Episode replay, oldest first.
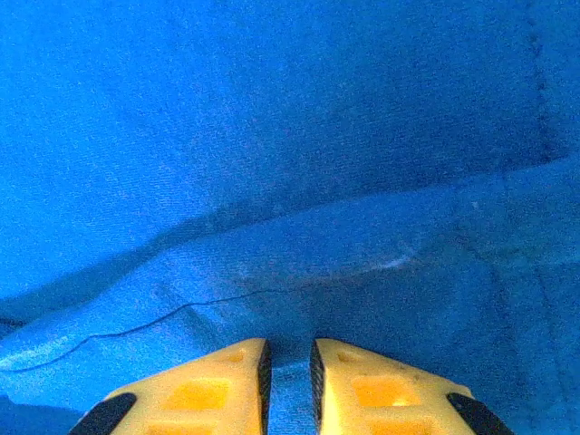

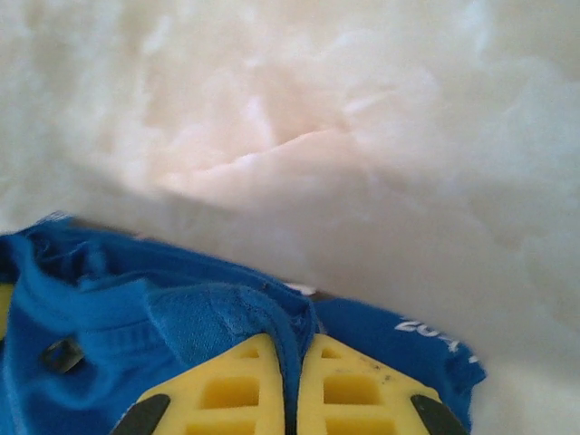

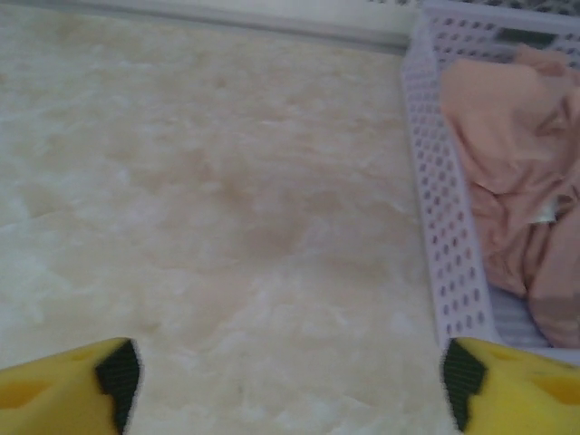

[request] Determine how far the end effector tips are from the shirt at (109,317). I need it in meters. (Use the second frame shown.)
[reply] 0.085
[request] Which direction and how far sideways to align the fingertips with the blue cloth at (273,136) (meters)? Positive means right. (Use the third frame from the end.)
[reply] -0.004
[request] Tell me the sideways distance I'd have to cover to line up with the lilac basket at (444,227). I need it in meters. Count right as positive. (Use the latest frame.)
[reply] +0.122
